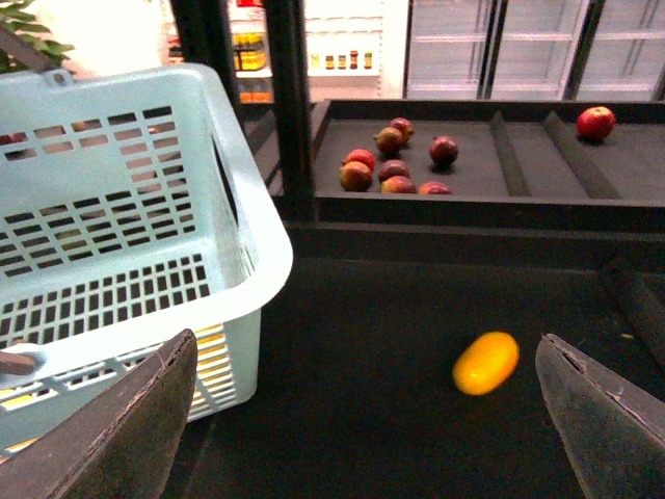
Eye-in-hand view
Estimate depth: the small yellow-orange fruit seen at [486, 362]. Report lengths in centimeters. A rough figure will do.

53cm

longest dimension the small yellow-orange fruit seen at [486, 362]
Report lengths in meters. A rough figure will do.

0.11m

